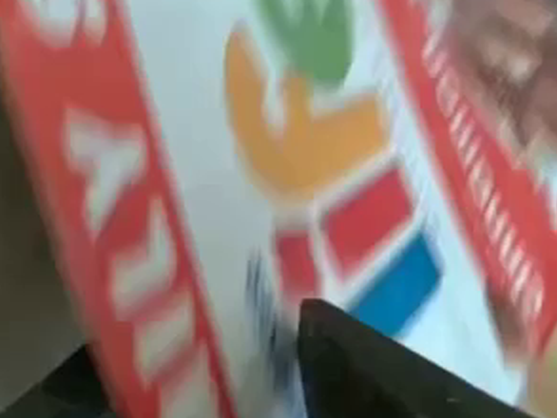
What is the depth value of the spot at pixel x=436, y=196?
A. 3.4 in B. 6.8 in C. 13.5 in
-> B. 6.8 in
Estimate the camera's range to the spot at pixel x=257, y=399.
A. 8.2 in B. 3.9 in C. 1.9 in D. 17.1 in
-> B. 3.9 in
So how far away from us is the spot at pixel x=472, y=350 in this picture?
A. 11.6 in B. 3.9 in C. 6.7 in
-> C. 6.7 in
